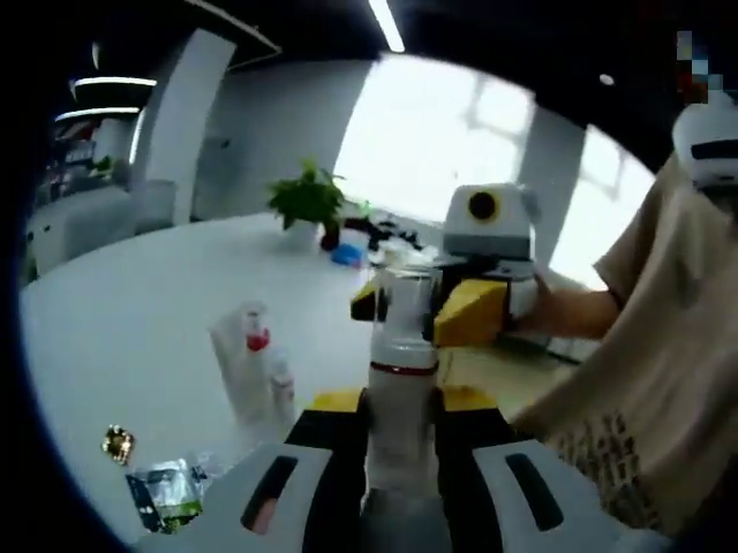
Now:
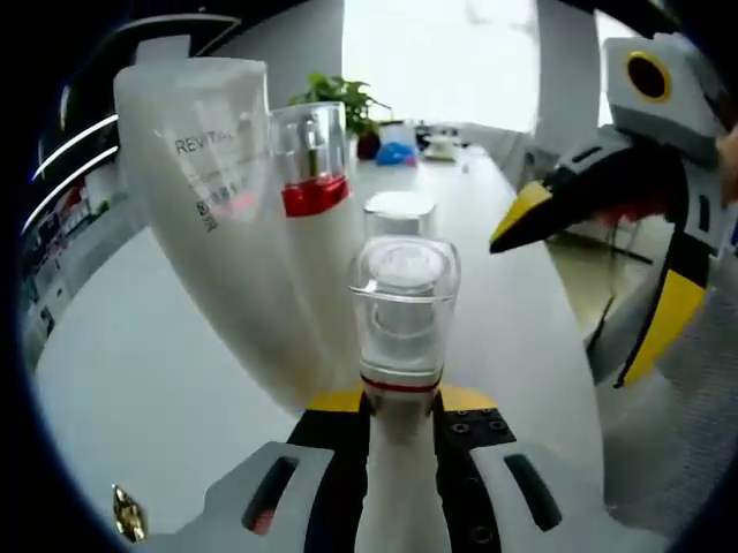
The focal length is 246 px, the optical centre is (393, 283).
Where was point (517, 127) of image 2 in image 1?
hidden
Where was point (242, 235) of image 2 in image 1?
[236, 361]
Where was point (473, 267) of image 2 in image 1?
[344, 372]
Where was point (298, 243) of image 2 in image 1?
[249, 359]
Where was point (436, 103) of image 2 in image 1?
[413, 196]
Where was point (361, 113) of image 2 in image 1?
[332, 211]
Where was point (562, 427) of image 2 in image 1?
hidden
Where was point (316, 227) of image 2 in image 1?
[255, 355]
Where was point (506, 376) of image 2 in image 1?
hidden
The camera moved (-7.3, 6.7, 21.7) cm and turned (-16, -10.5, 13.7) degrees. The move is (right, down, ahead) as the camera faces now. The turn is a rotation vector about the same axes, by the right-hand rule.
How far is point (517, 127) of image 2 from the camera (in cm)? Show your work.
Same point in image 1: hidden, so can't triangulate
Depth by eye ~ 160.1 cm
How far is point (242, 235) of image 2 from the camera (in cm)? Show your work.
Same point in image 1: (236, 361)
Lens distortion: too large to triangulate
Depth by eye ~ 5.9 cm
